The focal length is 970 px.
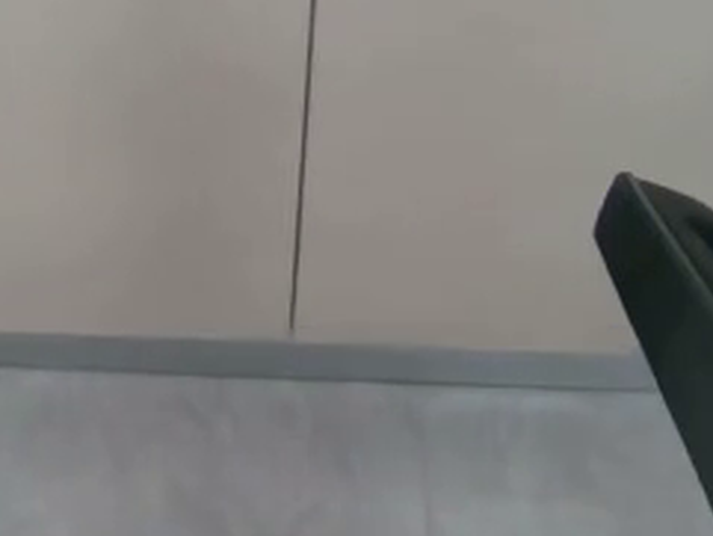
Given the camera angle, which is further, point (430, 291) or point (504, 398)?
point (504, 398)

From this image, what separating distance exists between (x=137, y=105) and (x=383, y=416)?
395mm

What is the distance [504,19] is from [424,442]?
411mm

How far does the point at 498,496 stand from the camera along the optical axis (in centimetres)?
85.4

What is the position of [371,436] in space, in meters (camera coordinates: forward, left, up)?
(0.877, -0.009, -0.152)

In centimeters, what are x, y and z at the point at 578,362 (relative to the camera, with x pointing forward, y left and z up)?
(92.0, -19.5, -8.6)

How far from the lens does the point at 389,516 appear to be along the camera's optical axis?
82.7cm

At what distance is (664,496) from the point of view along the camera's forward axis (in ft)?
2.85

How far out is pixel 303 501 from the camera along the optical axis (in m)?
0.82

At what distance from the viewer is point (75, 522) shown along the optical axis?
779mm

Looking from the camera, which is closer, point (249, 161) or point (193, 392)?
point (249, 161)

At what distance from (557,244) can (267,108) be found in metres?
0.25

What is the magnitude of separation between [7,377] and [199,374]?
7.18 inches

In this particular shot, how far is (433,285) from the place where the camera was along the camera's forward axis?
2.531 ft

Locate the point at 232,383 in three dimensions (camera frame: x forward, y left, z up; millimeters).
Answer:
(893, 119, -109)

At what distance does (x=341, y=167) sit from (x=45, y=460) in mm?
378

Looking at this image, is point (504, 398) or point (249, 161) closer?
point (249, 161)

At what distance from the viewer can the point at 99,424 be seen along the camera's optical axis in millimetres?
842

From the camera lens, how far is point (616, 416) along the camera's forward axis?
0.92 metres

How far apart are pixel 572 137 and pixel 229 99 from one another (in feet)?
0.76

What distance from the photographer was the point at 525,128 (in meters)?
0.67
